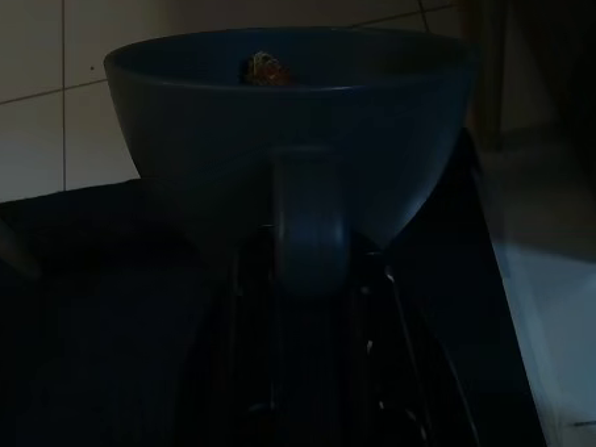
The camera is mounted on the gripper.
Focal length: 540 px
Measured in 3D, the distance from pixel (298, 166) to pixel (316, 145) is 0.01 meters.
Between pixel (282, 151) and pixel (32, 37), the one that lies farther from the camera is pixel (32, 37).
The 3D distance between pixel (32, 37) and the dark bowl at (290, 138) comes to 0.83 meters.
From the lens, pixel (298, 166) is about 0.11 meters away.
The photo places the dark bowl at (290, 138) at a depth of 0.11 meters.
